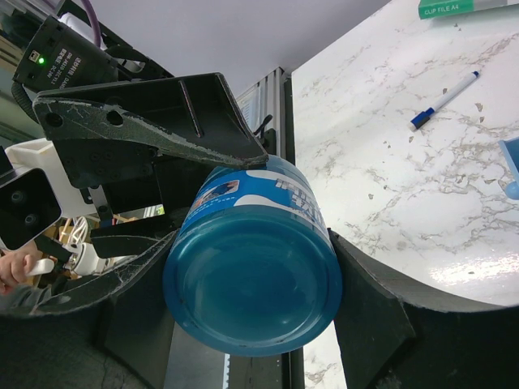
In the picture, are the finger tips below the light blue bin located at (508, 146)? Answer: Yes.
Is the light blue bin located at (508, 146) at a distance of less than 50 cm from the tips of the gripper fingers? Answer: Yes.
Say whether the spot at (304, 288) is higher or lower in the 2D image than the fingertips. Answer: Lower.
